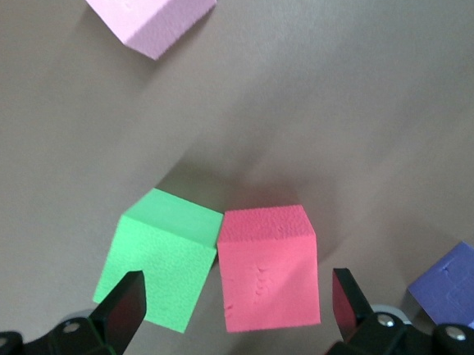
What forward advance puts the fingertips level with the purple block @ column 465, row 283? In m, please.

approx. 0.06m

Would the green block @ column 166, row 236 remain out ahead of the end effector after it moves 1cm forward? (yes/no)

yes

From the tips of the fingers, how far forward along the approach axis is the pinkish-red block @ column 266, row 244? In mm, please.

approx. 29mm

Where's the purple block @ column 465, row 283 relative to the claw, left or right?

right

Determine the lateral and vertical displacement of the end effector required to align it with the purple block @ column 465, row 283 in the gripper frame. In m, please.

right 0.16m, then down 0.04m

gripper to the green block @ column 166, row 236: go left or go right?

left

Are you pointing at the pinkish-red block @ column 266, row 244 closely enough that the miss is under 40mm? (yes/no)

yes

